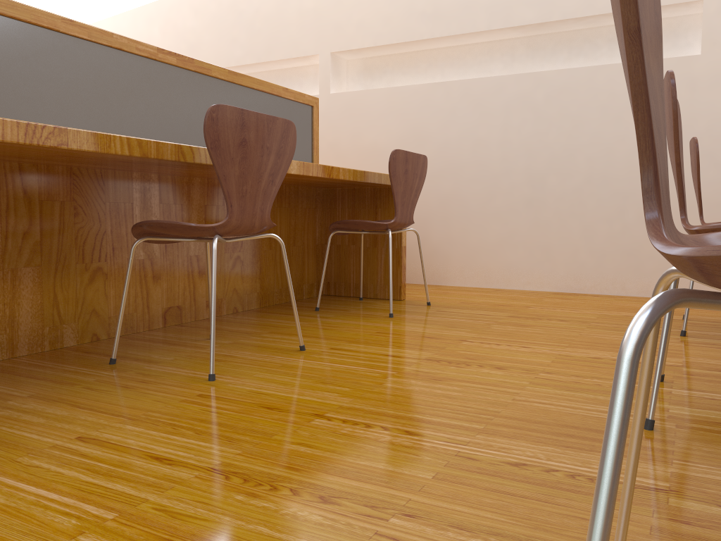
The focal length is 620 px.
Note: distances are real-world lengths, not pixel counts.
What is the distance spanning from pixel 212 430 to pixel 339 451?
267 millimetres

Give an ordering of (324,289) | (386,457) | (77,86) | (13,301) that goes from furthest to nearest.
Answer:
(324,289) > (77,86) > (13,301) > (386,457)

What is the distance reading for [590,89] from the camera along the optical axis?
3304mm

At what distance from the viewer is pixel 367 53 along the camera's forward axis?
4.06 metres

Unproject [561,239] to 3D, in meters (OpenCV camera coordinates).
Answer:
(1.10, -0.17, 3.43)

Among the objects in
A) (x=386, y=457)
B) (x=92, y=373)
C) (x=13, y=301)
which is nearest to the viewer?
(x=386, y=457)

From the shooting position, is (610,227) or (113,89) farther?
(610,227)

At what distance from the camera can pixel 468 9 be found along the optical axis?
3583 mm

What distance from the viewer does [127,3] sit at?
5.02 m

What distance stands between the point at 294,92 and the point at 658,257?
202cm

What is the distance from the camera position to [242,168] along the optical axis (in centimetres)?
164

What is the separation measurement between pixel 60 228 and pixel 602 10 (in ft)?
9.29

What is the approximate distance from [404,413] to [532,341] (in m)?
0.91

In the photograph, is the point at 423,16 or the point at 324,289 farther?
the point at 423,16

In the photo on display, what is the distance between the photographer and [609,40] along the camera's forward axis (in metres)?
3.44

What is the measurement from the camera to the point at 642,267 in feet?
10.7

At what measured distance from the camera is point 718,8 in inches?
118

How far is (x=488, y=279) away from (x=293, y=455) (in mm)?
2724

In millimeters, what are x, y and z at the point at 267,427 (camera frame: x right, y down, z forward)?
(-179, 304, 1207)

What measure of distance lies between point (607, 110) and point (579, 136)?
0.19m

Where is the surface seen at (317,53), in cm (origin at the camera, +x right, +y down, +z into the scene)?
(-28, -142, 407)

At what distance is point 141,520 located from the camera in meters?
0.84

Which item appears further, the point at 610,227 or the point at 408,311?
the point at 610,227
